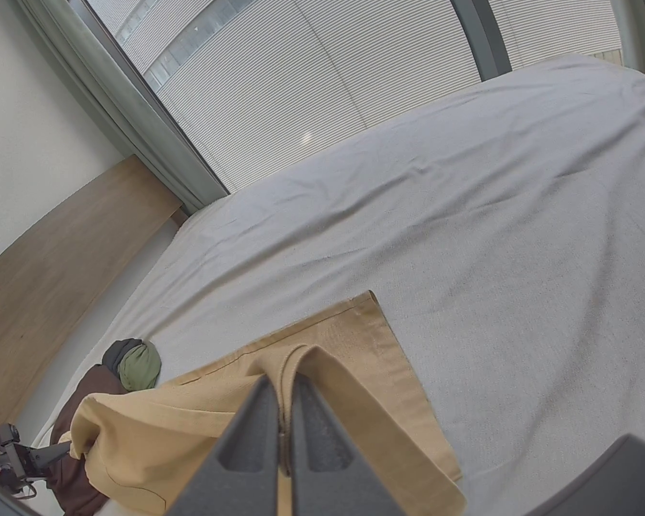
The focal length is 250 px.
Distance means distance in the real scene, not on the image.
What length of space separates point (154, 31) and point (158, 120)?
0.465 m

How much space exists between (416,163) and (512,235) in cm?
29.8

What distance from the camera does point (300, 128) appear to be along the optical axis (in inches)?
40.96

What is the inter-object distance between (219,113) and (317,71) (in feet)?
1.638

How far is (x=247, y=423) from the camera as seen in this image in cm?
6.3

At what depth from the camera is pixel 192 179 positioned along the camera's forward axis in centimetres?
111.2

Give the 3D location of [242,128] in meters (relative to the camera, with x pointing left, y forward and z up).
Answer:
(0.370, 1.054, 0.617)

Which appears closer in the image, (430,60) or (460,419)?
(460,419)

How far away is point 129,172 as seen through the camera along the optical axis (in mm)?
979

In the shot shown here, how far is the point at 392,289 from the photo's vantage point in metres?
0.320

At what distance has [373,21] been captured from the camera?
0.722m

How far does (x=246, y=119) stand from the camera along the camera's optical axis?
102.2 centimetres

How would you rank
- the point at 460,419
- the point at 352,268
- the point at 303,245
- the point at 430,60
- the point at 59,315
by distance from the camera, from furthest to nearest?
the point at 430,60 → the point at 59,315 → the point at 303,245 → the point at 352,268 → the point at 460,419

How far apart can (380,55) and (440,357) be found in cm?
106.8

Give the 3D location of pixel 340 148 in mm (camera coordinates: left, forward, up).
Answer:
(-73, 867, 398)

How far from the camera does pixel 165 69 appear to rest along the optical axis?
0.855m

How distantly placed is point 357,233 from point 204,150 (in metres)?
1.092

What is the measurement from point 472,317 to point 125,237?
1.241 metres

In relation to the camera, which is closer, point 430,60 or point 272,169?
point 430,60

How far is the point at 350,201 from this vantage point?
53.3 cm

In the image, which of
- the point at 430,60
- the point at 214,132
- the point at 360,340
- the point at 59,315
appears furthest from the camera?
the point at 214,132

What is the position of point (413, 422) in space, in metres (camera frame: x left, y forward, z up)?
(-0.085, 0.198, -0.146)

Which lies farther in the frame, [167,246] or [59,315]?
[167,246]
